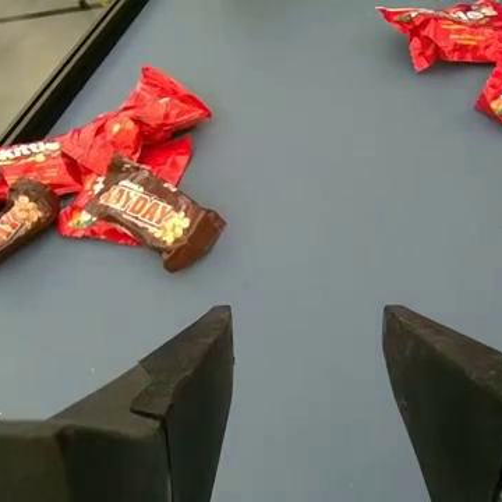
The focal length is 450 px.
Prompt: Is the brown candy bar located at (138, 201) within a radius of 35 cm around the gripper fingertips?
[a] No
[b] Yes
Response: b

